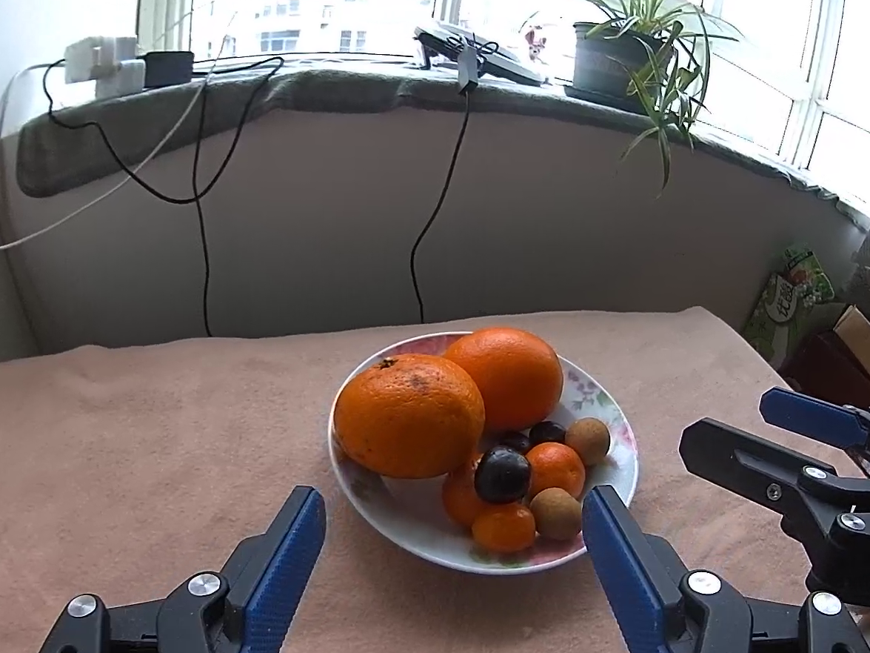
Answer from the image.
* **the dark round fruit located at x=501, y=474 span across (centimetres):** 2.5
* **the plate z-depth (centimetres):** 21.7
